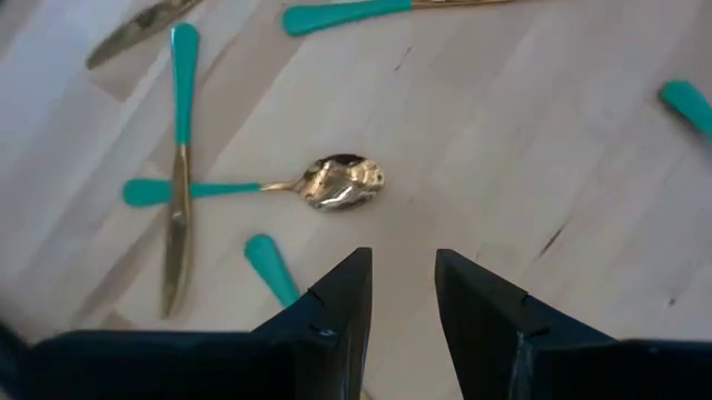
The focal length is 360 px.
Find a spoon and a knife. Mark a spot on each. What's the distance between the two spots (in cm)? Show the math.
Spoon: at (300, 185), depth: about 26.5 cm
Knife: at (178, 167), depth: about 27.5 cm
Gap across the image: about 9.7 cm
Depth gap = 27.5 - 26.5 = 1.0 cm
Straight-line distance = sqrt(gap across the image^2 + depth gap^2) = sqrt(9.7^2 + 1.0^2) = 9.8 cm
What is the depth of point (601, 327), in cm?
24.5
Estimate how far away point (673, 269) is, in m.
0.246
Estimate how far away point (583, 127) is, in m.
0.260
